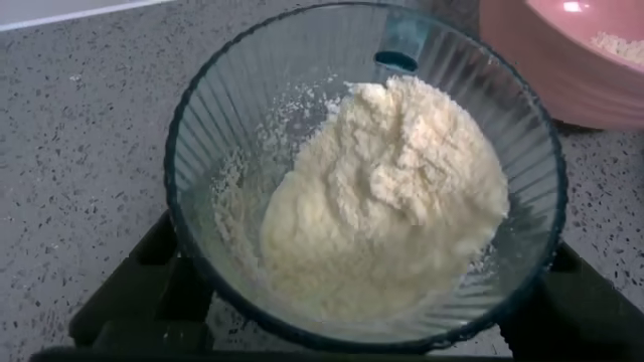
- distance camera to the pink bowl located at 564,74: 14.4 cm
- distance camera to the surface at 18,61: 22.1 cm
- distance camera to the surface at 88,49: 22.6 cm
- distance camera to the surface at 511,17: 14.8 cm
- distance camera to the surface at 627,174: 18.4 cm
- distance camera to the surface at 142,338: 6.3 cm
